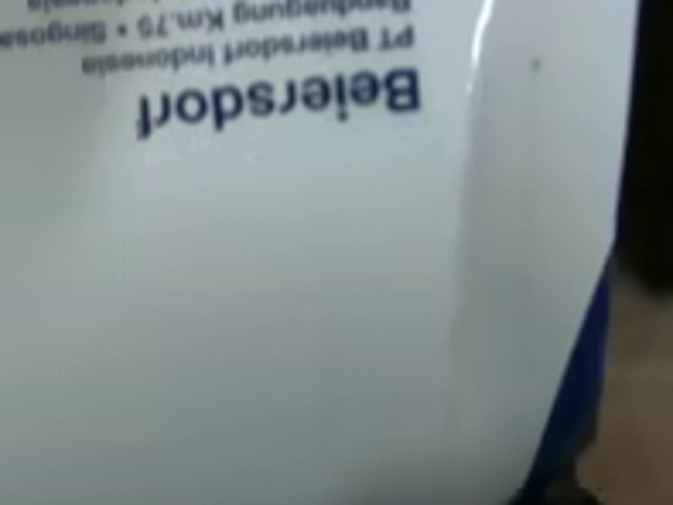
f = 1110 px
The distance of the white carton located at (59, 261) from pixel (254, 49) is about 2 centimeters.
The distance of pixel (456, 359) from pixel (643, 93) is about 5 centimeters.
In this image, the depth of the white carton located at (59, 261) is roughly 7 centimeters.
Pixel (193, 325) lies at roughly 7 centimeters from the camera.
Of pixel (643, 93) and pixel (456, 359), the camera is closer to pixel (456, 359).
